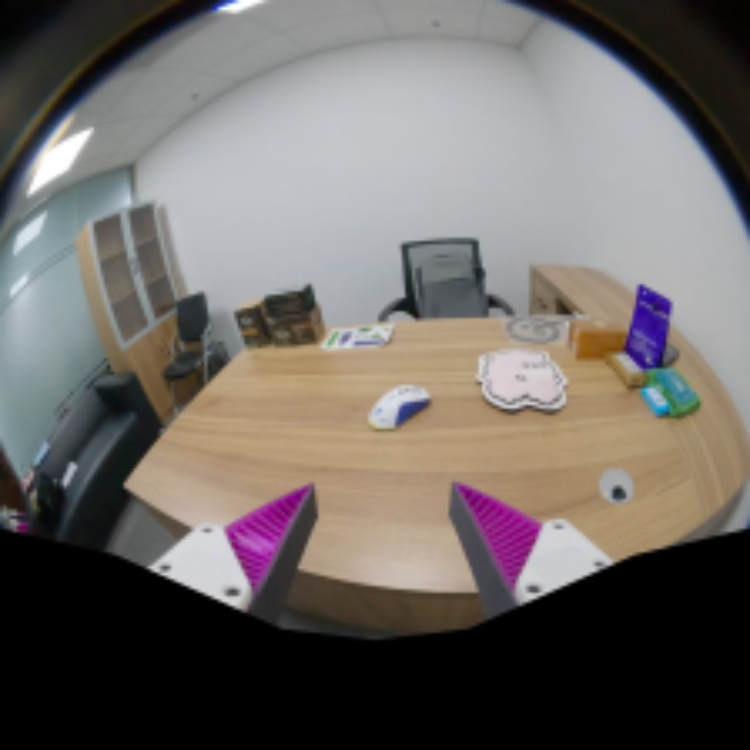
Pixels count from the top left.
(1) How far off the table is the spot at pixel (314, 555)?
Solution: 0 mm
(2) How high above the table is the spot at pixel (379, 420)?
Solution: 15 mm
